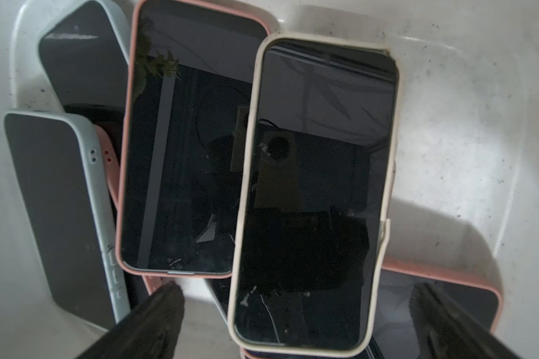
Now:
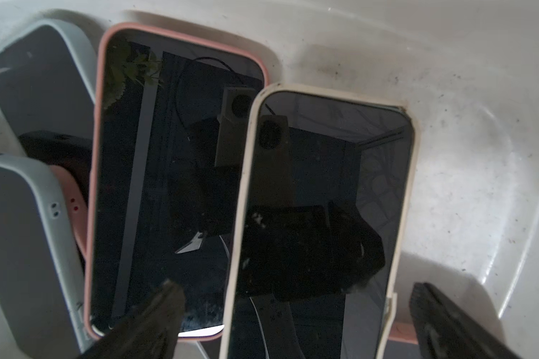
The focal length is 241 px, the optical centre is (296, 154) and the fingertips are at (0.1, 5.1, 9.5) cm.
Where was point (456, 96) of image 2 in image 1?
[437, 47]
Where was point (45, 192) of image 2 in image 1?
[86, 139]
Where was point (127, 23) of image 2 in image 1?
out of view
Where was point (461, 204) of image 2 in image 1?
[451, 150]
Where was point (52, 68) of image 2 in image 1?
[94, 40]
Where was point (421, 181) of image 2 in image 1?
[411, 129]
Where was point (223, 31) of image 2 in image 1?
[233, 0]
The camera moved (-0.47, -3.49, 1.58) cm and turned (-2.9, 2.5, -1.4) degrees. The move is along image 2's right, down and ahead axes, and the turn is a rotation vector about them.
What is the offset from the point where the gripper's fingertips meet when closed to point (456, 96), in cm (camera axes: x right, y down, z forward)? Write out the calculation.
Same point in image 1: (437, 47)
Lens distortion: small
With the camera's turn undone = (437, 47) rotated by (2.9, -2.5, 1.4) degrees = (429, 38)
Shift in y = 38 − 96 = -58 px
Pixels from centre = 38 − 154 = -116 px
Depth = (focal length × move down − pixels from centre × move ahead) ÷ shift = (241 × (-3.49) − (-116) × 1.58) ÷ (-58) = (-841.09 − (-183.28)) ÷ (-58) = -657.81 ÷ (-58) = 11.3 cm
Right of the camera ≈ 7.5 cm
Down from the camera ≈ -2.5 cm
Offset = (right, down, depth) − fingertips = (7.5, -2.5, 11.3) − (0.1, 5.1, 9.5) = (7.4, -7.6, 1.8) cm
If I closed now, would that point be between the fingertips? no
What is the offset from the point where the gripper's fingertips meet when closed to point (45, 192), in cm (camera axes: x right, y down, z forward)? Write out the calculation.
Same point in image 1: (86, 139)
Lens distortion: small
With the camera's turn undone = (86, 139) rotated by (2.9, -2.5, 1.4) degrees = (66, 120)
Shift in y = 120 − 192 = -72 px
Pixels from centre = 120 − 154 = -34 px
Depth = (focal length × move down − pixels from centre × move ahead) ÷ shift = (241 × (-3.49) − (-34) × 1.58) ÷ (-72) = (-841.09 − (-53.72)) ÷ (-72) = -787.37 ÷ (-72) = 10.9 cm
Right of the camera = (x − centre x) × depth ÷ focal length = (45 − 296) × 10.9 ÷ 241 = -11.4 cm
Down from the camera = (y − centre y) × depth ÷ focal length = (192 − 154) × 10.9 ÷ 241 = 1.7 cm
Offset = (right, down, depth) − fingertips = (-11.4, 1.7, 10.9) − (0.1, 5.1, 9.5) = (-11.5, -3.4, 1.4) cm
If I closed now, would that point be between the fingertips? no
